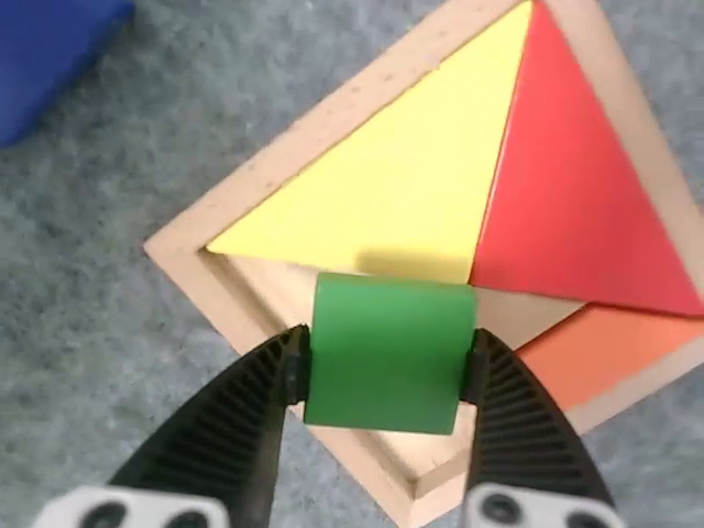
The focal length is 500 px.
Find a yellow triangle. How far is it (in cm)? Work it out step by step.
Position in the image: (392, 202)
Edge pixels: (366, 122), (472, 258)
Size in the image = √((472 − 366)² + (258 − 122)²) = 172 px
Physical size ≈ 4.8 cm
Distance from the camera = focal length × physical size / size in the image = 500 × 4.8 / 172 = 14.0 cm
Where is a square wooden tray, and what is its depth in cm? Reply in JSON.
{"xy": [250, 297], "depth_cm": 14.7}
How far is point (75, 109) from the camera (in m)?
0.135
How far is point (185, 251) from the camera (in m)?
0.140
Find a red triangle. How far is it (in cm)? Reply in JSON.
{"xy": [573, 230], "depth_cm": 14.0}
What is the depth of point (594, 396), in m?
0.156
